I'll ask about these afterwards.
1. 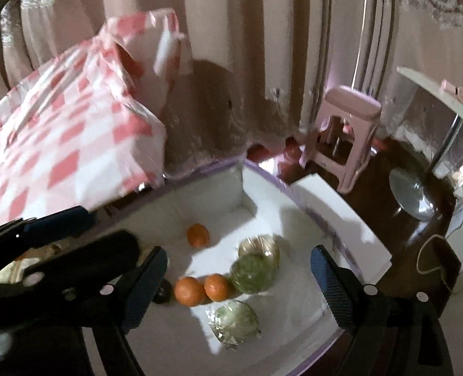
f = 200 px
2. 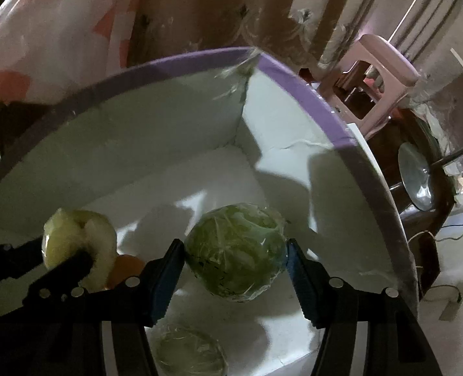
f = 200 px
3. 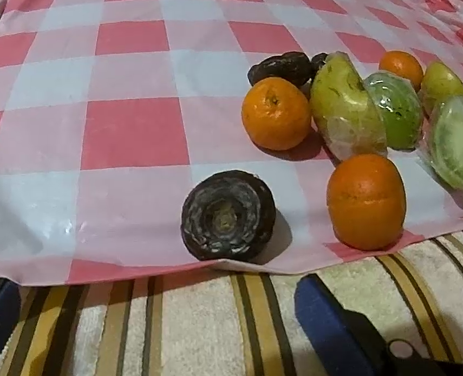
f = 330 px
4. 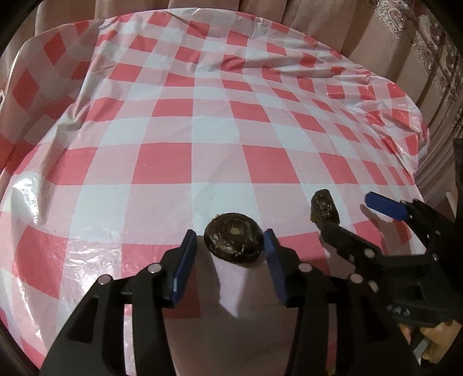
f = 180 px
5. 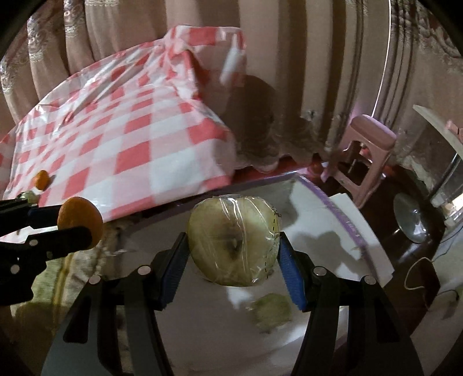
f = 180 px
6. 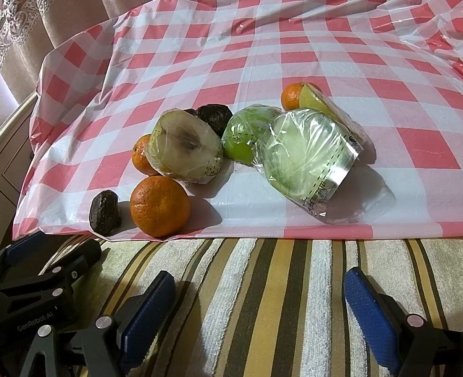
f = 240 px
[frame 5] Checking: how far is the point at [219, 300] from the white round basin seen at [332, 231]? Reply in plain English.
The distance is about 0.216m.

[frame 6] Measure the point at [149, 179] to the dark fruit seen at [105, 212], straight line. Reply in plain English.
That's roughly 0.058m.

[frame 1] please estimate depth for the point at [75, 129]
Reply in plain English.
About 0.259m.

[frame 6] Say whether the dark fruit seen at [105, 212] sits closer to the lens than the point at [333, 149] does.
No

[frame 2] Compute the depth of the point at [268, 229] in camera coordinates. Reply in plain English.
Approximately 0.099m.

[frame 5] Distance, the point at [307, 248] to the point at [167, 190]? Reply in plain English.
That's roughly 0.272m.

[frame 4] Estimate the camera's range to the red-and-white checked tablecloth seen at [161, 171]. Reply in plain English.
Looks like 0.158m.

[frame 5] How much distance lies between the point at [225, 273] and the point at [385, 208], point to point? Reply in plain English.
1.316m

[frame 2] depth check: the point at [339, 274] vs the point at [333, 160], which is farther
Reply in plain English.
My answer is the point at [339, 274].

